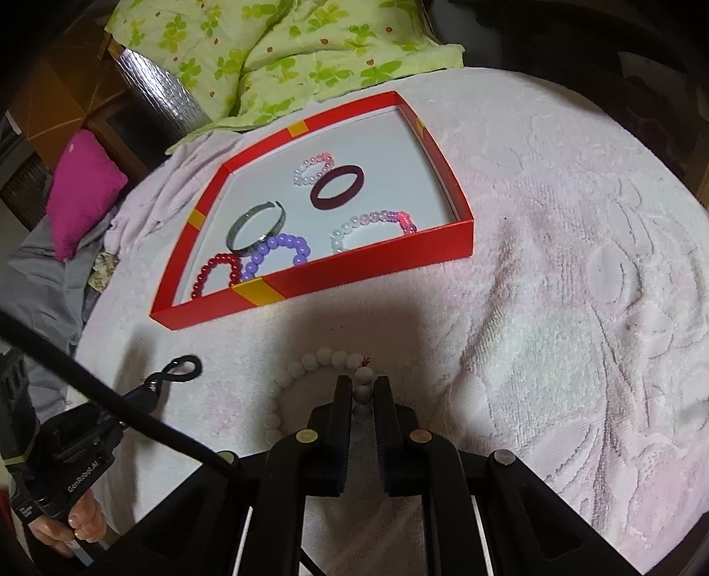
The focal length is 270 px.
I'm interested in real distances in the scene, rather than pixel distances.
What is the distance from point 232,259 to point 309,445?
0.626 ft

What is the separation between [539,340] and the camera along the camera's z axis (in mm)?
117

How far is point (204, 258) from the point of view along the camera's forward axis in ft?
0.81

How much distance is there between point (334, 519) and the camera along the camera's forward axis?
0.353 ft

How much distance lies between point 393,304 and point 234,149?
1.770 ft

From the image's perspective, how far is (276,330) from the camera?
0.17m

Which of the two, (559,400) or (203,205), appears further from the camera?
(203,205)

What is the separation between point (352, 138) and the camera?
0.860 ft

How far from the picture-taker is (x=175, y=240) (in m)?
0.33

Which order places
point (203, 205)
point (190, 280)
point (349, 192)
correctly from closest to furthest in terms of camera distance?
1. point (349, 192)
2. point (190, 280)
3. point (203, 205)

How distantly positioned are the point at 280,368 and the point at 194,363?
0.09 m

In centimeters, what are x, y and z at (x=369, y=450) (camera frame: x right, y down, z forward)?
(0.5, 6.6, 11.9)

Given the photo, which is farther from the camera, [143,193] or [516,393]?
[143,193]

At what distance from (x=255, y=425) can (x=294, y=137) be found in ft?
1.14

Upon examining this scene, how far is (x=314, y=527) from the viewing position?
4.27 inches

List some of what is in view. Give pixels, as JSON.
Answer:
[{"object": "white bead bracelet", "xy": [310, 367]}]

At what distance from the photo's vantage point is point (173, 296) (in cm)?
22.4

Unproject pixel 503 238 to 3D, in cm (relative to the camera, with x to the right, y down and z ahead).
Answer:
(9.3, -4.7, 15.4)
